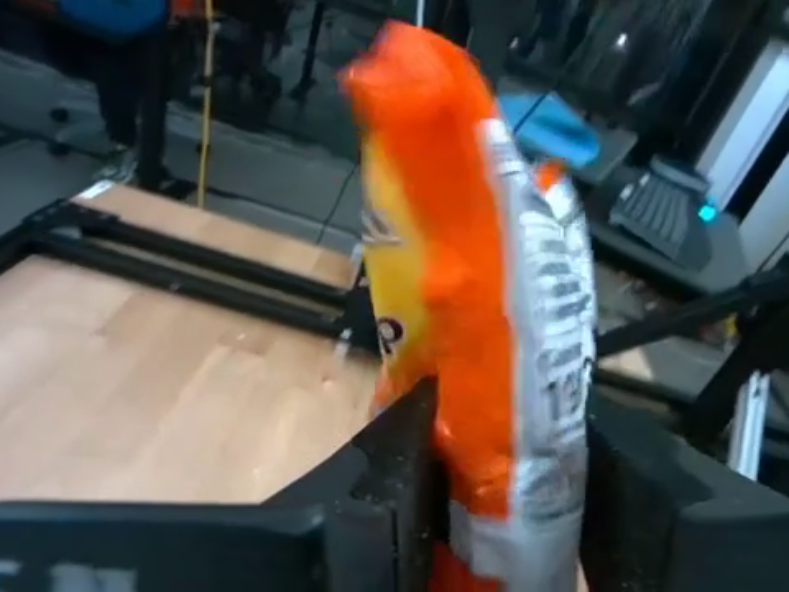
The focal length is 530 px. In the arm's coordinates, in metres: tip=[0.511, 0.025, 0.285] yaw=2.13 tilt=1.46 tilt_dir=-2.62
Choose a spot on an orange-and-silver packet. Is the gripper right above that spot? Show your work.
Orange-and-silver packet: pixel (480, 444)
Where the gripper would land: (494, 394)
Offset right in the picture ≈ -0.007 m
Offset up in the picture ≈ -0.025 m
Picture right, in the arm's axes = (cos(yaw), sin(yaw)) = (cos(2.13), sin(2.13)) = (-0.531, 0.848)
Picture up, in the arm's axes = (-sin(yaw), cos(yaw)) = (-0.848, -0.531)
Move = offset right * picture right + offset up * picture up = -0.007 * (-0.531, 0.848) + (-0.025) * (-0.848, -0.531) = (0.025, 0.007) m
New position = tip + move = (0.511, 0.025) + (0.025, 0.007) = (0.536, 0.032) m
Length of the move = sqrt(0.025^2 + 0.007^2) = 0.026 m
Lined up (within 0.02 m)? 0.026 >= 0.02, so no
